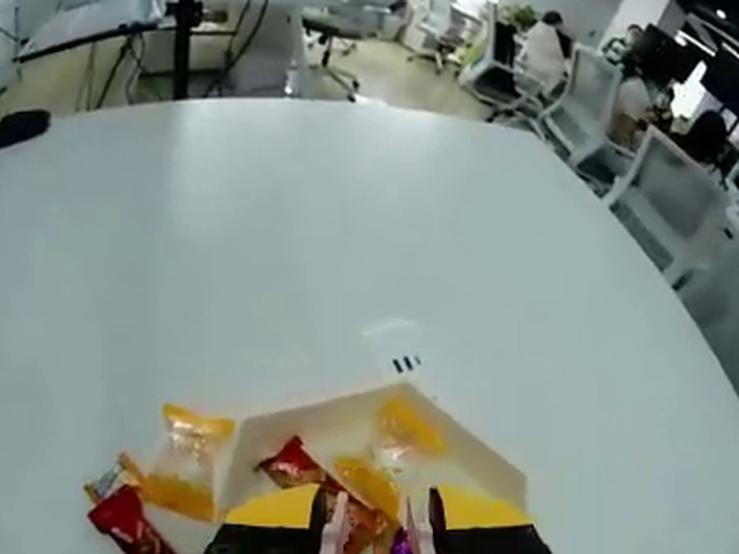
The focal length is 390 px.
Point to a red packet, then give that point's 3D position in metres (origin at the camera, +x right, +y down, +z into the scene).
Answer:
(131, 526), at (-0.142, 0.143, 0.166)

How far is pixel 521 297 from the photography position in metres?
0.42

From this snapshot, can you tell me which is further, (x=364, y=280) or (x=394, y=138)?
(x=394, y=138)

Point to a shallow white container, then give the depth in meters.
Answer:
[321, 411], 0.241 meters

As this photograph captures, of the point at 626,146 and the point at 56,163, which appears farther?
the point at 626,146

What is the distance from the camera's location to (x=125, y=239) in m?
0.32

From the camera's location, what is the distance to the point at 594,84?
1.51 m

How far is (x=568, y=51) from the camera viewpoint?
8.150ft

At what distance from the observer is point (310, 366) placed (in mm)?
294

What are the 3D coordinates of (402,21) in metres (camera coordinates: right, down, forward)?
(0.355, -3.000, 3.907)

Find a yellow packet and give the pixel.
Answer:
[183,463]

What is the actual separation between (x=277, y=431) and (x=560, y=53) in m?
3.21

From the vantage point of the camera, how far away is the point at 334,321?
32.8 cm

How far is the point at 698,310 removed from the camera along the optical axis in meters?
0.58

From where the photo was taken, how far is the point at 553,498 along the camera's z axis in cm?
26.3

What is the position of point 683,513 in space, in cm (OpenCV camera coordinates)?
(34.9, 25.5, 27.1)

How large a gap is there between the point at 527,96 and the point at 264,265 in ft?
7.40

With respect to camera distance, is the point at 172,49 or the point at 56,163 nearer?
the point at 56,163

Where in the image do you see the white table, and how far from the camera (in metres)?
(243, 273), 0.337 metres

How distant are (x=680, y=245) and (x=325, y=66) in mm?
2320

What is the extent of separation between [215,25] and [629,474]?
421.9 centimetres
